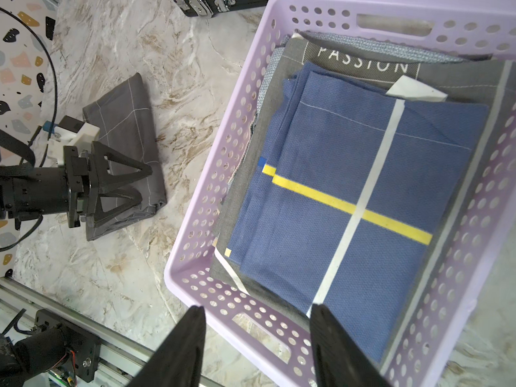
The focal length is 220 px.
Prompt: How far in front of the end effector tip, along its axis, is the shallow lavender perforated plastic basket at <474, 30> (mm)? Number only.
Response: 152

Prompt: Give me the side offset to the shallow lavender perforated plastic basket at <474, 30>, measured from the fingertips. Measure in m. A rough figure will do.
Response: right 0.17

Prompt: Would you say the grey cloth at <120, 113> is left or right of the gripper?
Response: left

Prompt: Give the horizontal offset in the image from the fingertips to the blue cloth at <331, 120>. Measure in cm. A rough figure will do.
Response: right 7

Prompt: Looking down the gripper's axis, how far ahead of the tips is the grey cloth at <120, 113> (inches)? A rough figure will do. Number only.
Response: 14

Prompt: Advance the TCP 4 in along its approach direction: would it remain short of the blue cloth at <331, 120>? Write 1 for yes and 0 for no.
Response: 1

